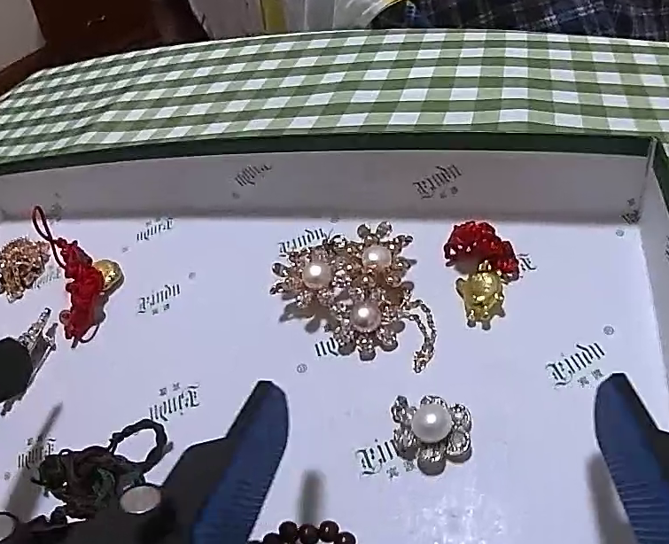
The distance from the camera to the spot at (242,104) exceeds that to the spot at (416,532) by 21.2 cm.
The z-distance from the camera to the spot at (443,51) is 33.3 cm.
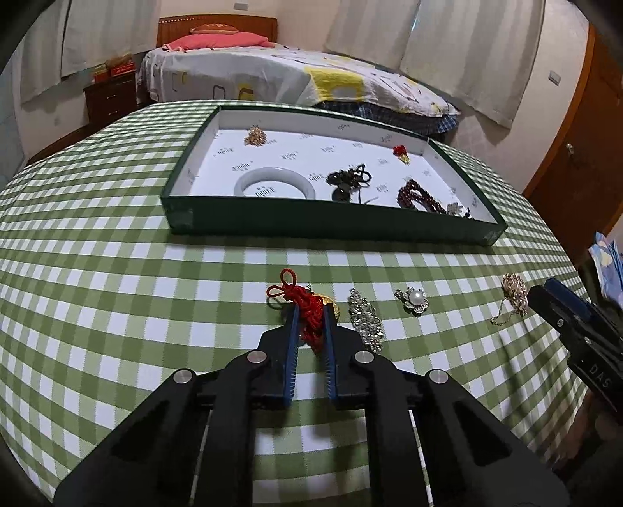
The distance from the camera to the spot at (423,65) exceeds that to the spot at (467,190) by 93.5 cm.
The z-distance from the camera to the spot at (500,358) is 13.5 cm.
